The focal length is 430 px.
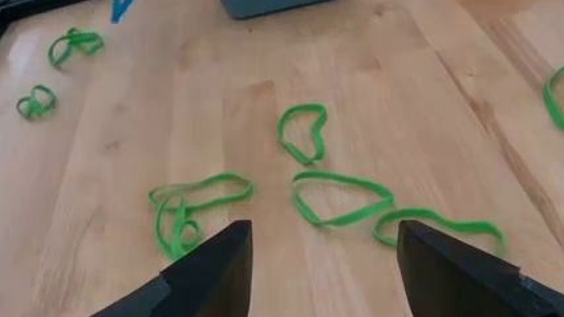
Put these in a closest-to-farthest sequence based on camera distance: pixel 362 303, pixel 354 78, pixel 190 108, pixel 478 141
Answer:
pixel 362 303, pixel 478 141, pixel 354 78, pixel 190 108

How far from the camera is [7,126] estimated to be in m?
0.432

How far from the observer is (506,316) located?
63mm

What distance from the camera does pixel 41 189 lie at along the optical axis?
0.357m

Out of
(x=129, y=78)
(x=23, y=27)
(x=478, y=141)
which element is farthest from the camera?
(x=23, y=27)

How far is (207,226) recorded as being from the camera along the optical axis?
29.4 centimetres

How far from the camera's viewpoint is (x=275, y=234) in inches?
10.92

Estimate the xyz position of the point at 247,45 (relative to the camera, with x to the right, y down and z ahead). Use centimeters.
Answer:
(-3.4, -11.2, 43.2)

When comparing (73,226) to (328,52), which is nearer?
(73,226)

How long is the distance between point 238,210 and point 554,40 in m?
0.283

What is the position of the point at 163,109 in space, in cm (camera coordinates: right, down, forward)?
(-10.7, -4.4, 39.3)

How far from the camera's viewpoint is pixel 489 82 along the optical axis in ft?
1.065

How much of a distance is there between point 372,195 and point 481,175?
0.070 meters

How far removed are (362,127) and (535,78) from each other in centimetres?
13.3

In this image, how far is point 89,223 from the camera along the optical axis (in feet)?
1.050

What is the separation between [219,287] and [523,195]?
241 millimetres

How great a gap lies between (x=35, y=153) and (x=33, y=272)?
13.5cm

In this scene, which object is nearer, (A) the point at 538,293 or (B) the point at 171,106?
(A) the point at 538,293

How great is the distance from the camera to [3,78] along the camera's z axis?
49.9 centimetres

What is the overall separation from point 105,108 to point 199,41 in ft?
0.391

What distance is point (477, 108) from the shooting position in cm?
31.1

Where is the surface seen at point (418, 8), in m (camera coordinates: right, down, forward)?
(0.130, -0.142, 0.410)

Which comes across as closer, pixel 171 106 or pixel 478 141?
pixel 478 141
